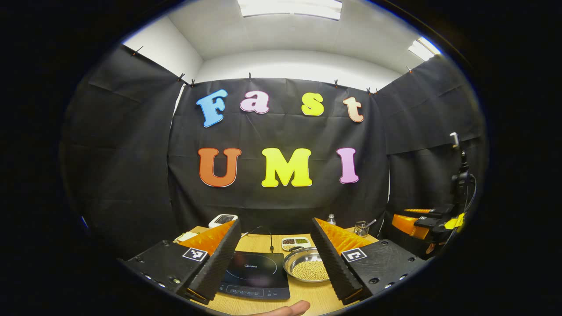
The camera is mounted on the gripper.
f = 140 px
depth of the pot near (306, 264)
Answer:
approximately 40.3 cm
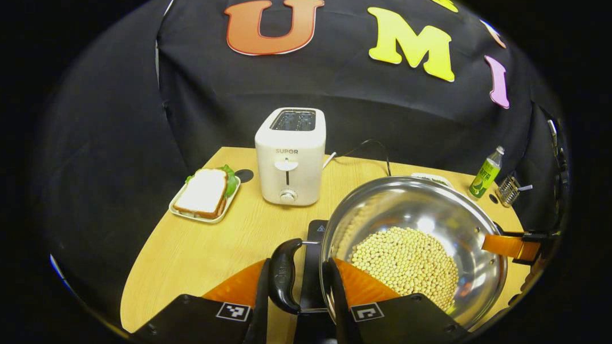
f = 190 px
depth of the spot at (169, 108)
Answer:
approximately 46.1 cm
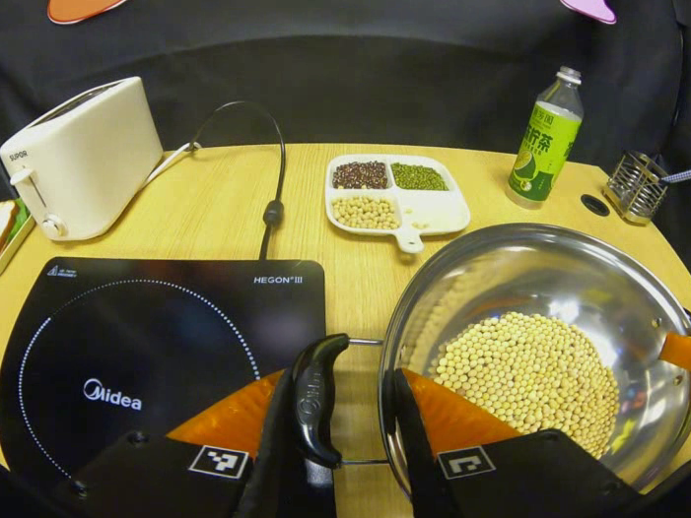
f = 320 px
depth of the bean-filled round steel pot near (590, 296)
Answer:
approximately 19.9 cm
